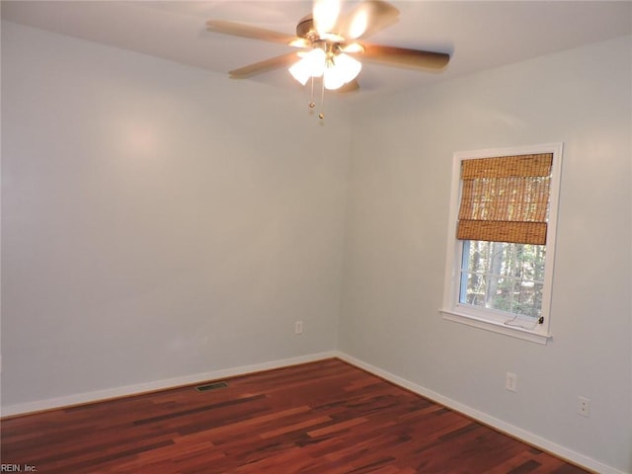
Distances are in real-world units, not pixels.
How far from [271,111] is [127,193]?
1.46 meters

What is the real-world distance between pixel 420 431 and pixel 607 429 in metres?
1.12

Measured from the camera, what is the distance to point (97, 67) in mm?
3107

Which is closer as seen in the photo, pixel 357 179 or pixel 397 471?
pixel 397 471

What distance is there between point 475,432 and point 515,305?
0.94 metres

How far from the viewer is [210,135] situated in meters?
3.64

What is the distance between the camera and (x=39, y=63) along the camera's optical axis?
2910 millimetres

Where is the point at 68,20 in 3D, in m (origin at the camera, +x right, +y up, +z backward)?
(-1.56, 1.37, -2.74)

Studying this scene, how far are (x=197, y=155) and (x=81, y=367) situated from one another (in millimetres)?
1827

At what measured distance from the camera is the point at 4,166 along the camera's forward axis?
2.82 m

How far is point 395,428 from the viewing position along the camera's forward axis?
3047 millimetres

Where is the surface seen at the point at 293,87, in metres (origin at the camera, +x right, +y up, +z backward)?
(-0.20, 1.35, -3.91)

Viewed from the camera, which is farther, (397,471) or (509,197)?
(509,197)

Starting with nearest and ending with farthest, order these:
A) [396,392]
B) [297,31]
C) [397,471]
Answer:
[297,31] → [397,471] → [396,392]

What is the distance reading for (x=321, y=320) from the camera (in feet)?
14.6

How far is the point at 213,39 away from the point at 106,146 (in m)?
1.11

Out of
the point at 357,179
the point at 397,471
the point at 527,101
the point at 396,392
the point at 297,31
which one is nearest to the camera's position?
the point at 297,31

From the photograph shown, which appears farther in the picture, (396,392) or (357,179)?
(357,179)

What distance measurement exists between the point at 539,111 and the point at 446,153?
2.53ft

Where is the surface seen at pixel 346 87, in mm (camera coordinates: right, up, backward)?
(188, 935, -2715)

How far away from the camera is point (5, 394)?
9.46 ft

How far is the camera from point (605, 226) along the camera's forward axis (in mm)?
2613

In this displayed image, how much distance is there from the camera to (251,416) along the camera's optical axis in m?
3.11
